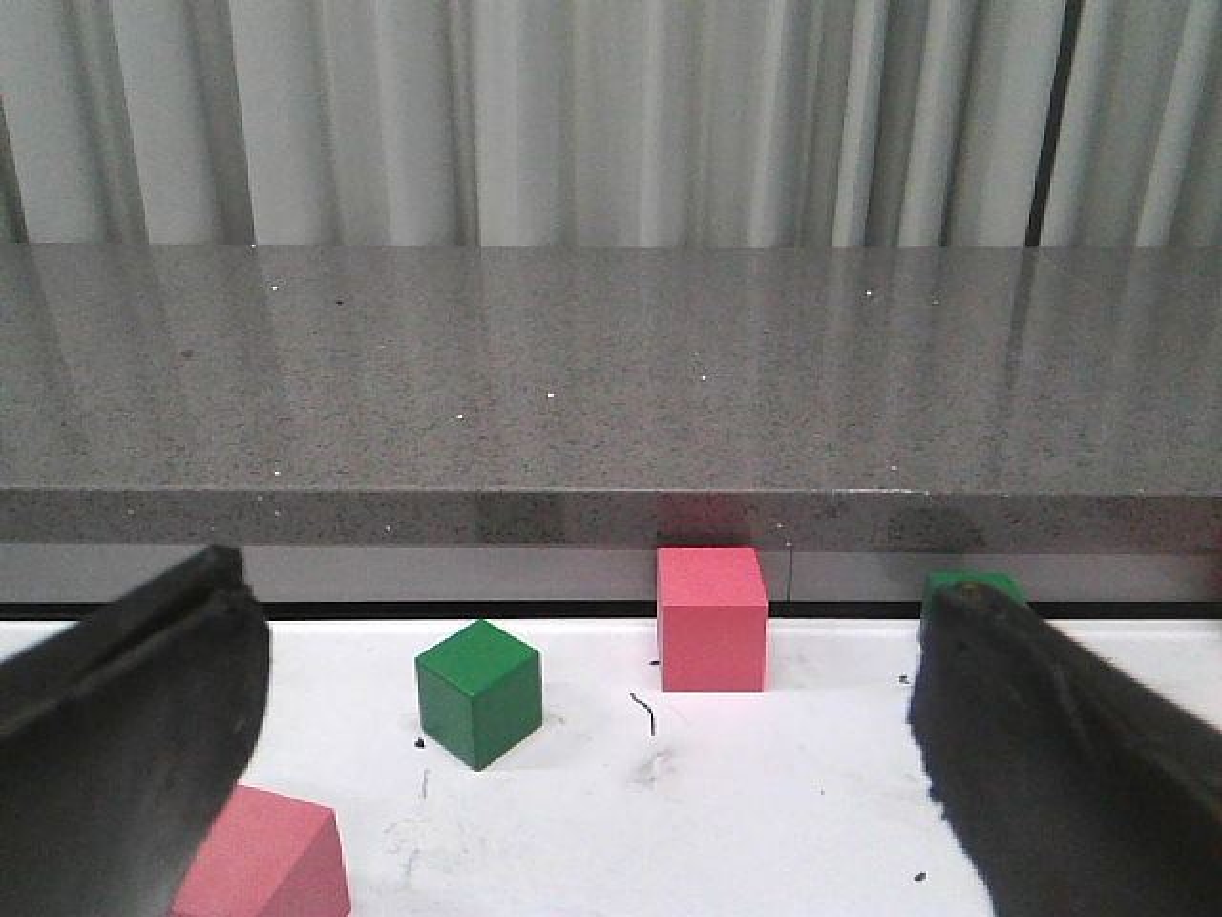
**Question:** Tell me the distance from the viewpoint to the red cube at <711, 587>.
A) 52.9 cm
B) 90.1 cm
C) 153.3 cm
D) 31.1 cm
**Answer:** A

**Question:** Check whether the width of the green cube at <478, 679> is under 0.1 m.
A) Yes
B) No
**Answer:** A

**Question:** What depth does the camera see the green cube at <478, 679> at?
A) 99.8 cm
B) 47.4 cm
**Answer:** B

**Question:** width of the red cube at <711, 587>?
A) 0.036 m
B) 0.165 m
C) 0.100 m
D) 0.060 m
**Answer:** D

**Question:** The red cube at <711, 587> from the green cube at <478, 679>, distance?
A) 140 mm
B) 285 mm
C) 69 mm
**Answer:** A

